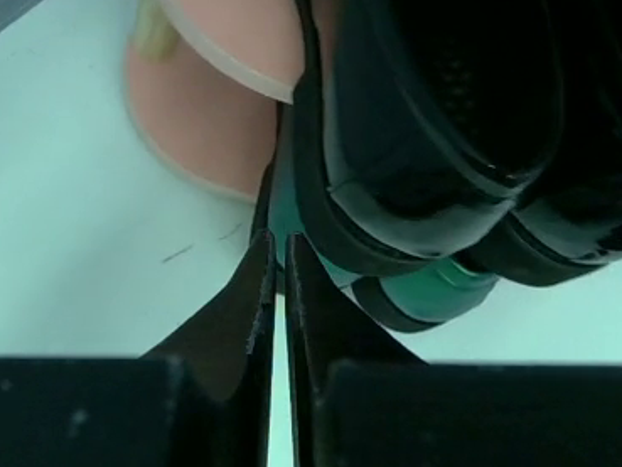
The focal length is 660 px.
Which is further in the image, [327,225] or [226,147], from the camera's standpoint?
[226,147]

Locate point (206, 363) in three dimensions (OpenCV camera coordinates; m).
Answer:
(-0.013, 0.016, 0.083)

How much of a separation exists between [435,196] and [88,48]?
1.146 ft

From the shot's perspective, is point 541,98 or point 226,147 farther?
point 226,147

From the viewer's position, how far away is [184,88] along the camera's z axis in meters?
0.467

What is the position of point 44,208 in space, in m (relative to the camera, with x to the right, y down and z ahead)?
(-0.178, -0.017, 0.436)

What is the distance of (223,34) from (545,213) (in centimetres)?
15.7

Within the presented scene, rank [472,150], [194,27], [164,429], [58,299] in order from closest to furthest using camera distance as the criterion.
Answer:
[164,429] → [472,150] → [194,27] → [58,299]

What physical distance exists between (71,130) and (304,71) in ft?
0.789

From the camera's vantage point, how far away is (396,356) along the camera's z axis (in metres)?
0.085

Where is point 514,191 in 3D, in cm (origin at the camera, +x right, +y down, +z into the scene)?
(6.3, -1.3, 20.5)

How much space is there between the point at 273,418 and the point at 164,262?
0.127 meters

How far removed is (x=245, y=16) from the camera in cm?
29.5

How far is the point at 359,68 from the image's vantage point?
224mm

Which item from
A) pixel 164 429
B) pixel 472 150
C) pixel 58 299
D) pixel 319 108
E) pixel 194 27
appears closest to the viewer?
pixel 164 429

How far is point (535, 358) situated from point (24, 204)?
15.34 inches

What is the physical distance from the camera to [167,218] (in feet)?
1.507

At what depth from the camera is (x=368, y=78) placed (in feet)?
0.722

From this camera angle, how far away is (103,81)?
469mm

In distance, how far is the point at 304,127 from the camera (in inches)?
10.49

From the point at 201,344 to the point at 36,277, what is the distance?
0.372 meters

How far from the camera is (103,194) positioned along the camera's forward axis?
450 millimetres
